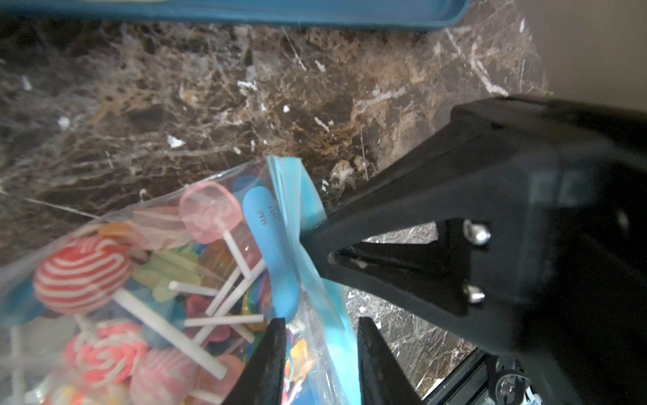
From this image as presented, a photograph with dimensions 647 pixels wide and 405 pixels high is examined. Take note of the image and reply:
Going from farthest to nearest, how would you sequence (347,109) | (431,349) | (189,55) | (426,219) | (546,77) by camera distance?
(546,77) → (431,349) → (347,109) → (189,55) → (426,219)

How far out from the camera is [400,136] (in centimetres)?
14.7

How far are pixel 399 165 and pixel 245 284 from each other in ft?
0.24

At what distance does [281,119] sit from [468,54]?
6.13 inches

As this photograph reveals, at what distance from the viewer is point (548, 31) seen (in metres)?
0.21

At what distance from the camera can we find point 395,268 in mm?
92

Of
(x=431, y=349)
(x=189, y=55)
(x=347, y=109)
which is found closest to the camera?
(x=189, y=55)

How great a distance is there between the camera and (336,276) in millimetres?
95

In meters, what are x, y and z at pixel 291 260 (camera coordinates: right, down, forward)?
(-0.013, 0.023, 0.098)

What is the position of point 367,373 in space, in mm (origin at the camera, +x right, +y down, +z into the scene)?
(16, 55, 78)

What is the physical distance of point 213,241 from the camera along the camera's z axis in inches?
3.49

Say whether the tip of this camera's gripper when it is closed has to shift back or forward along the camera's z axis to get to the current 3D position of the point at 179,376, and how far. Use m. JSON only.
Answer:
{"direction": "back", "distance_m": 0.017}

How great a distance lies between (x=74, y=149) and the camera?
0.08 metres

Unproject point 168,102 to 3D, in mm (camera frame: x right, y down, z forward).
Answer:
(-61, -38, 92)

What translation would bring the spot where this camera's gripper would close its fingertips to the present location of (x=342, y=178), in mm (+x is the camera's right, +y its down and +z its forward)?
(13, -64, 35)

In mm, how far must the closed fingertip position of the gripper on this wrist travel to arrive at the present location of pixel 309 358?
27

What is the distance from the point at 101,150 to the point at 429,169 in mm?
117

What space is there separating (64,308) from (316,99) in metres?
0.12

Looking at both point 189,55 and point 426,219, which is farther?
point 189,55

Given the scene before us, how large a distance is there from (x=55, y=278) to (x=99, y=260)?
0.43 inches

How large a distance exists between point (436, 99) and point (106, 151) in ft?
0.60

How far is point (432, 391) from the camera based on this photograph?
0.624 feet

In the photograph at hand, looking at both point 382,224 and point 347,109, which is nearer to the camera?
point 382,224

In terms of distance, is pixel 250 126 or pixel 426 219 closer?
pixel 426 219

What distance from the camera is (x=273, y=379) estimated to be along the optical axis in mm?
72

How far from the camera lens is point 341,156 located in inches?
5.08

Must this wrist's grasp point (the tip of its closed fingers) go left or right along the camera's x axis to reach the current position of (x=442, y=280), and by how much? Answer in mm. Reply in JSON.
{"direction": "right", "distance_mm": 47}
